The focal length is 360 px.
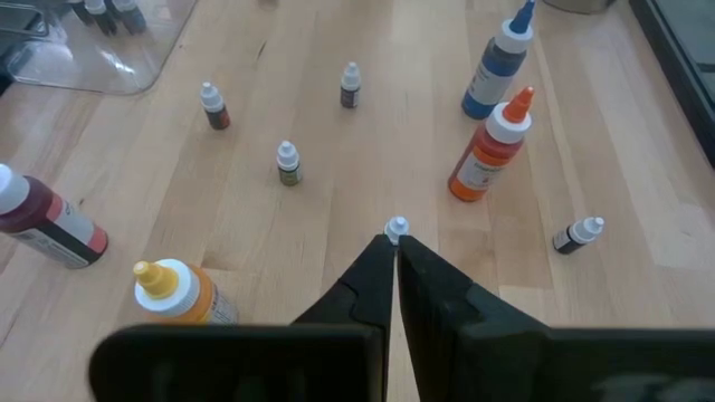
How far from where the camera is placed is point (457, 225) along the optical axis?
0.32 m

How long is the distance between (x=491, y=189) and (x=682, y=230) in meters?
0.18

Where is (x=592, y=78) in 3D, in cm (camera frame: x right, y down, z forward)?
(27.6, -14.1, 42.3)

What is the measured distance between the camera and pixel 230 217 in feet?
0.99

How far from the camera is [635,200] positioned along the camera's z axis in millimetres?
341

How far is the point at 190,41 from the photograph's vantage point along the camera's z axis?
1.323 ft

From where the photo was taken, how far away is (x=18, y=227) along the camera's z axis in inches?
8.45

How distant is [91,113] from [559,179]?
45.2cm

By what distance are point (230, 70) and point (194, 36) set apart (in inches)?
2.81

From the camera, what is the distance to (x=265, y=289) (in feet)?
0.90

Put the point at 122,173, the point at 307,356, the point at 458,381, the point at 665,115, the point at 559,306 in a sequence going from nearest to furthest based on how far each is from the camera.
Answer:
the point at 307,356, the point at 458,381, the point at 559,306, the point at 122,173, the point at 665,115

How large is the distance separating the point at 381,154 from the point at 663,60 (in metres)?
0.39

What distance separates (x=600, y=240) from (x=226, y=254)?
0.32m

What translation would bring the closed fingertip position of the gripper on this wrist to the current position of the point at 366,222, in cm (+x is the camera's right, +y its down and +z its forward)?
(-0.2, 0.2, 20.0)

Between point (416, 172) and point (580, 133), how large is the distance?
0.19 metres

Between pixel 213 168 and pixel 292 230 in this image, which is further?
pixel 213 168

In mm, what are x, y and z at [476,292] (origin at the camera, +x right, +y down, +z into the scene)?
(24, 19, 73)

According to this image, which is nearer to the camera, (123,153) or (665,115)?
(123,153)

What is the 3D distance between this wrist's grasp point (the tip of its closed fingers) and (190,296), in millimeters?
122

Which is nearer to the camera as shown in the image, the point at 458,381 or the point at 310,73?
the point at 458,381

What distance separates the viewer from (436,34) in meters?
0.44

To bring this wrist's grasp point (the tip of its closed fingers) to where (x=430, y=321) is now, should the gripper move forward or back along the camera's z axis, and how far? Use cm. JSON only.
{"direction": "back", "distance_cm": 3.2}

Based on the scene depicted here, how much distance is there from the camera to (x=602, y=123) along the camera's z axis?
388mm

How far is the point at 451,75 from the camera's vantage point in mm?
408

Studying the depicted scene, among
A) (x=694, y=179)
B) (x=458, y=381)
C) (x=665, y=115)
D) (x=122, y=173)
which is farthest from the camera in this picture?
(x=665, y=115)

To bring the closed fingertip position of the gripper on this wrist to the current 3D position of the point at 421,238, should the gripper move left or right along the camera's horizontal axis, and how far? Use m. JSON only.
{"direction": "right", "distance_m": 0.044}

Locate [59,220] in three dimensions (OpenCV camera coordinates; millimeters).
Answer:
(-192, 14, 233)
